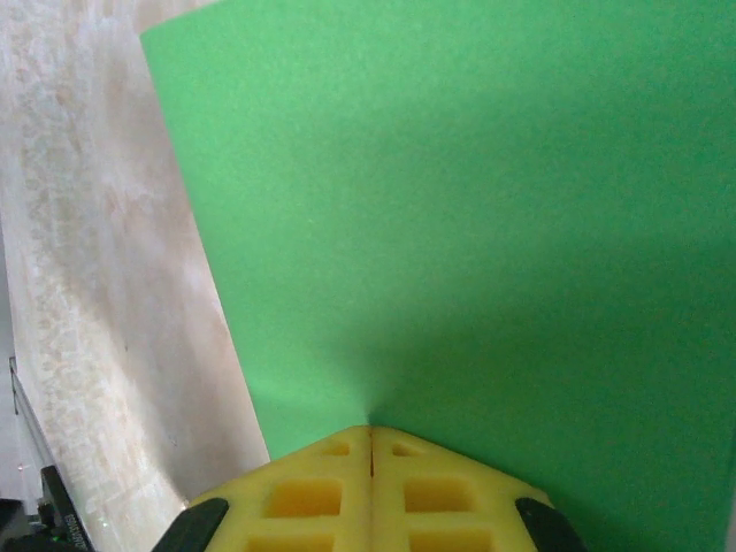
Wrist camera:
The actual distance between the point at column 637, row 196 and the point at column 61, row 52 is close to 29 centimetres.
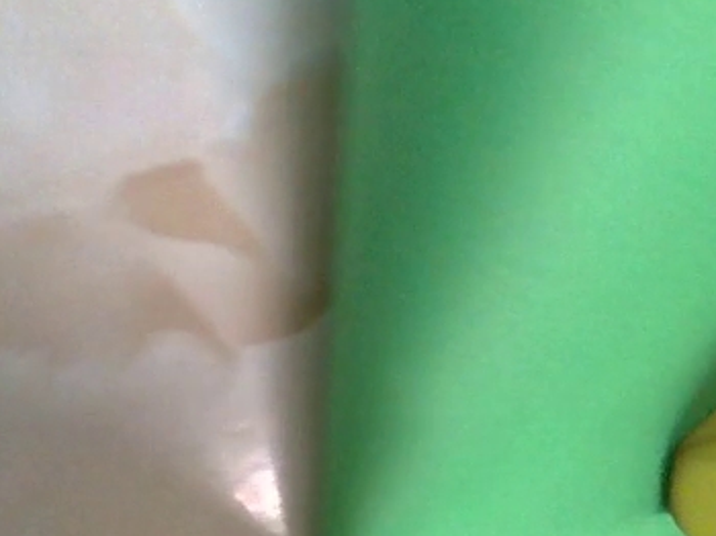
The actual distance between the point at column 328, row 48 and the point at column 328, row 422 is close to 4 centimetres.
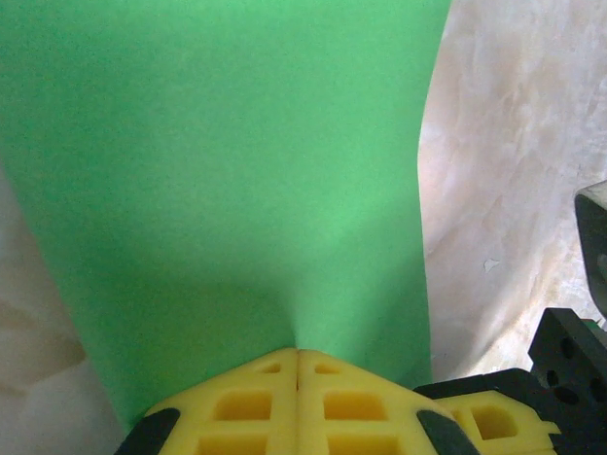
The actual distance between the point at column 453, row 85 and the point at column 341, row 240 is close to 6 centimetres.
